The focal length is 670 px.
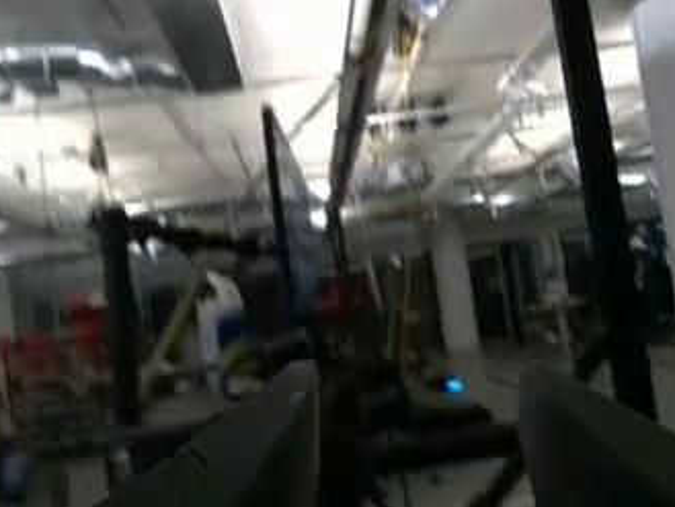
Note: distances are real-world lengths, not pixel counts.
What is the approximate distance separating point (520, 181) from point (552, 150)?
13.38 inches

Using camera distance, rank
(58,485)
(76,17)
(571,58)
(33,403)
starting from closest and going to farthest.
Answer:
(571,58)
(76,17)
(58,485)
(33,403)

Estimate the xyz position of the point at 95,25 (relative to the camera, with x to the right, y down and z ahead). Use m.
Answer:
(-1.301, -1.223, 3.651)

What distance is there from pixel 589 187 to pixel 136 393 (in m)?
0.859

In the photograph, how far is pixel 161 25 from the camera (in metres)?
3.365

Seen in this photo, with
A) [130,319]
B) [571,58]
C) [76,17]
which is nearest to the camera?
[571,58]

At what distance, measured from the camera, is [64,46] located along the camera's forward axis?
3.785 m

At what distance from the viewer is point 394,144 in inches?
197.52

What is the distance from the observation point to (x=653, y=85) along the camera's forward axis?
3781mm

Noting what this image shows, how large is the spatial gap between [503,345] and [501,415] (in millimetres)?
3651

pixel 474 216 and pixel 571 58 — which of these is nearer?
pixel 571 58

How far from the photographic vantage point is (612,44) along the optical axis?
4297 mm

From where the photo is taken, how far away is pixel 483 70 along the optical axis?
15.647 feet

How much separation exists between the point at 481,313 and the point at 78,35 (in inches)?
121.20

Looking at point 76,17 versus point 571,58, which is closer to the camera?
point 571,58

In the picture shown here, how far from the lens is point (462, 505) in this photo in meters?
0.847

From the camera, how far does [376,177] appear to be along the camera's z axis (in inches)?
198.56

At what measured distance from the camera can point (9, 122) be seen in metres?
4.642

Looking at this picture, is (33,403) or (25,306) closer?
(33,403)

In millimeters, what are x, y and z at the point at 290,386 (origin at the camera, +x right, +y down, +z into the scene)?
(-7, 19, 95)

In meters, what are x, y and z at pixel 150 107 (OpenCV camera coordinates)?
(-1.254, -0.977, 4.552)

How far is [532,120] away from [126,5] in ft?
9.730

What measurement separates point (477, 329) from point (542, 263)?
2.225ft
